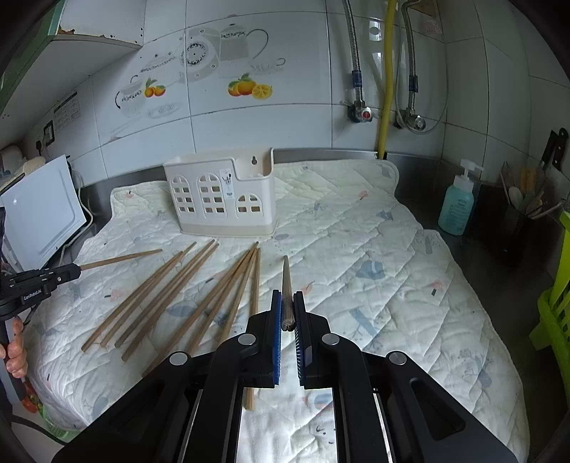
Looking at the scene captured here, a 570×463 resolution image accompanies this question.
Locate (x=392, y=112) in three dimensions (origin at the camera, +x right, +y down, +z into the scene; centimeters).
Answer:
(25.9, -31.1, 41.1)

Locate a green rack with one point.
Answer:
[556, 310]

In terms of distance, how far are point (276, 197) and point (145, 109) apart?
42.4 cm

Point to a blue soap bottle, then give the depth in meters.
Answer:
(458, 203), 0.334 meters

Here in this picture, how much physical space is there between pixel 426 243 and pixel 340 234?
158 mm

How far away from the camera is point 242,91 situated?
400mm

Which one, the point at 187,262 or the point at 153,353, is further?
the point at 187,262

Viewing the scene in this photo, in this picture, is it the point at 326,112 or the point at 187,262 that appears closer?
the point at 187,262

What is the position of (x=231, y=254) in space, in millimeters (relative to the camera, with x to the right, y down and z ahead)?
(-83, 20, 339)

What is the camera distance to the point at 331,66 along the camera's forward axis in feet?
1.193

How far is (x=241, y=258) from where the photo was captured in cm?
32.4

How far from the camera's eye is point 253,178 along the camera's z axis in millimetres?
320

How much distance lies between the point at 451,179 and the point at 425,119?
16.9 centimetres

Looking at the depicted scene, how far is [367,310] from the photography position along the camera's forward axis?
0.768ft

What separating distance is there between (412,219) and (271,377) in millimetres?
442

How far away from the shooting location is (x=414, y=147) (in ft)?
1.496

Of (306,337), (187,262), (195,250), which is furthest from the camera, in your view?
(195,250)

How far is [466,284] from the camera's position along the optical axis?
0.809 ft

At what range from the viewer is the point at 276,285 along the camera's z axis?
0.281 meters

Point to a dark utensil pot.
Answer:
(524, 214)
